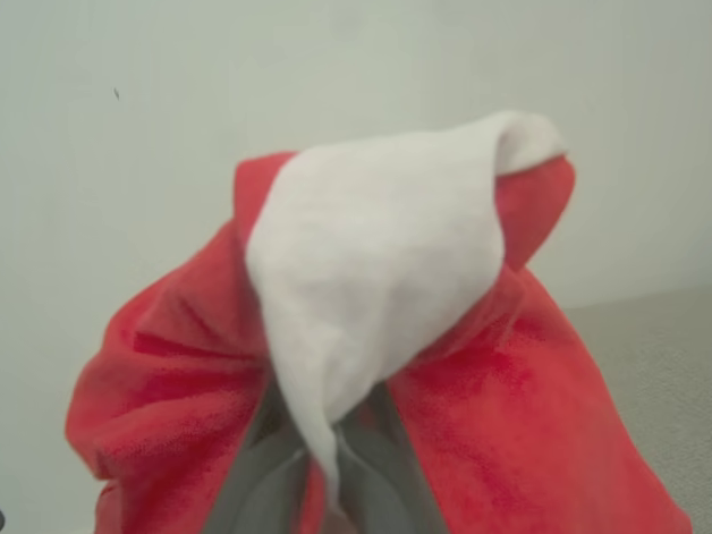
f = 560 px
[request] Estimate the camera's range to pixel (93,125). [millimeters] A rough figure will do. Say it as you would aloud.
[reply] five hundred thirty-seven millimetres
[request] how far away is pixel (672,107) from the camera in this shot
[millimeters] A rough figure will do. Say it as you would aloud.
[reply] six hundred eighty-seven millimetres
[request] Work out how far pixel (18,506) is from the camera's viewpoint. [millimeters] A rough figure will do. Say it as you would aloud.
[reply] six hundred thirteen millimetres
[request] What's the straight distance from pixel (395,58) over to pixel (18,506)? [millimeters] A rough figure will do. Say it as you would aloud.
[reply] six hundred fifty-four millimetres
